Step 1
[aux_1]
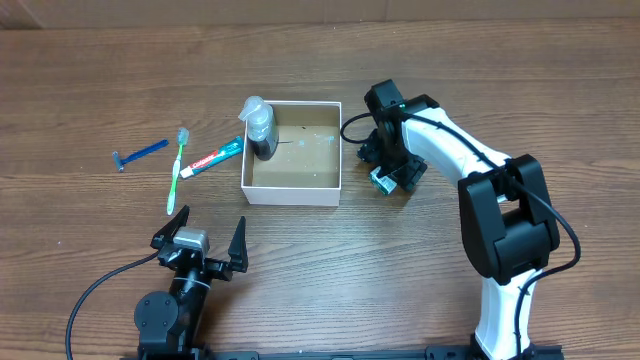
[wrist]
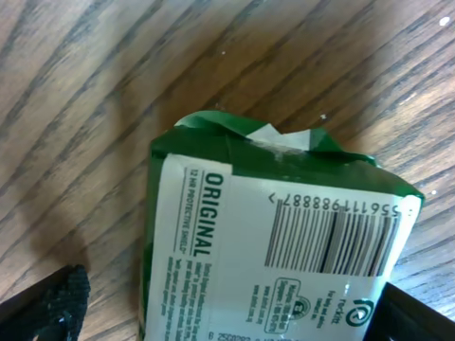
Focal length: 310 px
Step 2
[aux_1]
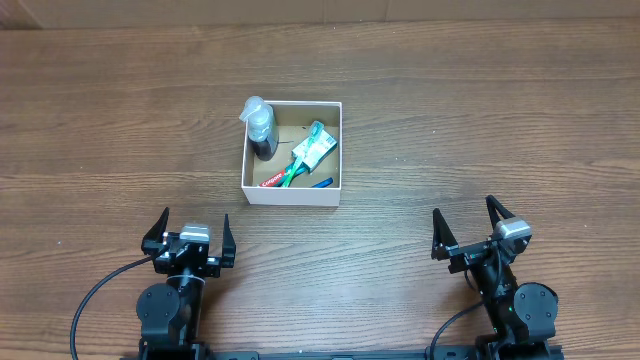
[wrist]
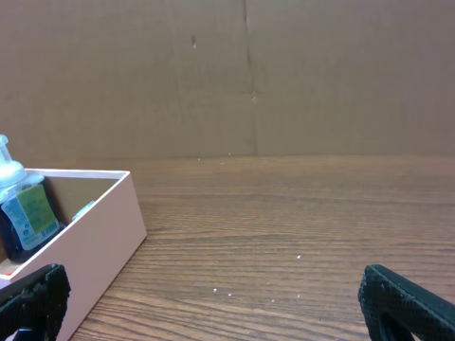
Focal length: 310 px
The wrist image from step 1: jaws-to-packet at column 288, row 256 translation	right: 0.016m, up: 0.030m, back: 0.024m
